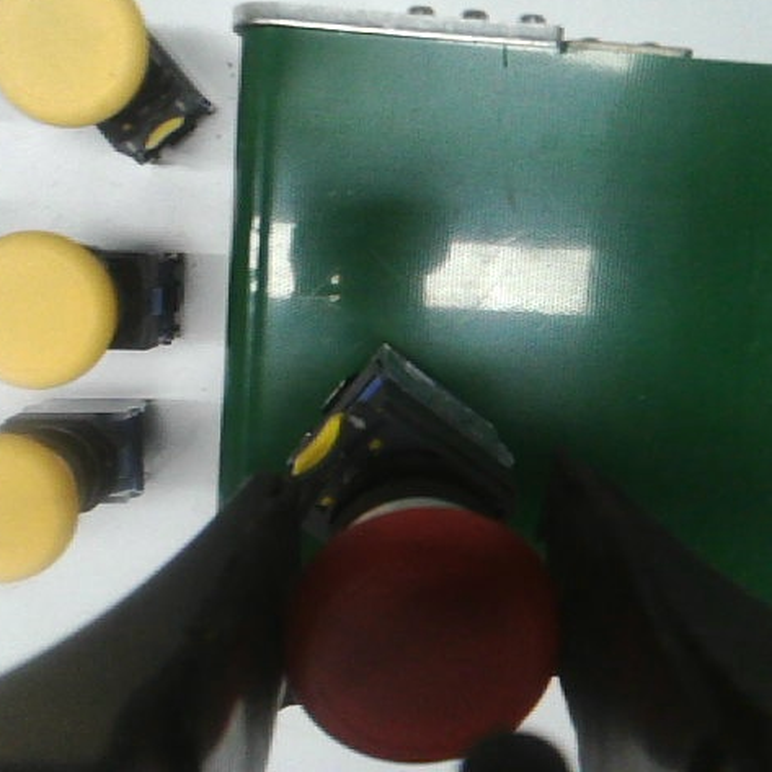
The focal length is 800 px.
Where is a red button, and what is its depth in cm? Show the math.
Pixel: (423, 650)
Opposite edges: (288, 634), (557, 634)
Span in pixels = 557 - 288 = 269 px
Actual span ≈ 3.7 cm
Depth = focal length × actual span / span in pixels = 800 × 3.7 / 269 = 11.0 cm
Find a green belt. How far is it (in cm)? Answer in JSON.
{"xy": [581, 283], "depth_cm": 20.4}
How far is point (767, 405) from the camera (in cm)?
20.9
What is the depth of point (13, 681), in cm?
6.8
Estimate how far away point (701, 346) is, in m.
0.207
